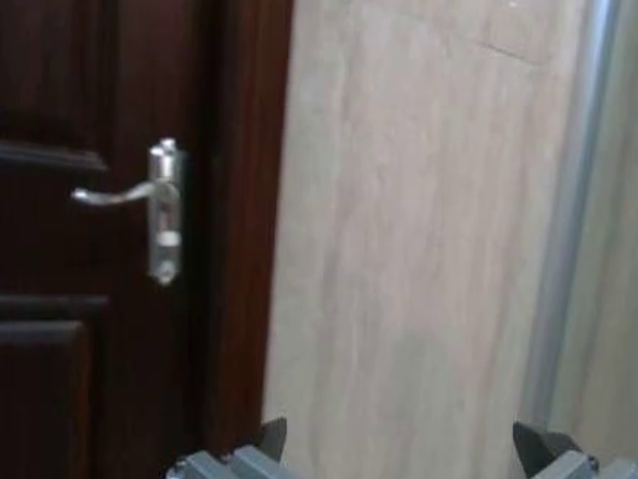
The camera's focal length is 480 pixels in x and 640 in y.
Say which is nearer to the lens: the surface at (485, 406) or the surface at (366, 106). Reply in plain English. Looking at the surface at (485, 406) and the surface at (366, 106), the camera sits closer to the surface at (366, 106).
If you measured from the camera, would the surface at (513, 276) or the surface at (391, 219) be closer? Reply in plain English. Between the surface at (513, 276) and the surface at (391, 219), the lens is nearest to the surface at (391, 219).
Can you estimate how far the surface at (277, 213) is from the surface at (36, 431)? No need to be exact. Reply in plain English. A string stretched from the surface at (36, 431) to the surface at (277, 213) would measure 38 cm.
